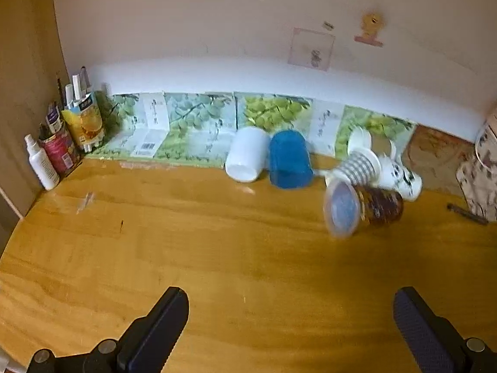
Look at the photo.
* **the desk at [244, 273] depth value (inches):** 14
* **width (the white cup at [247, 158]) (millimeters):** 67
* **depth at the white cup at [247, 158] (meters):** 0.43
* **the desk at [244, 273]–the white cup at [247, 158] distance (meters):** 0.19
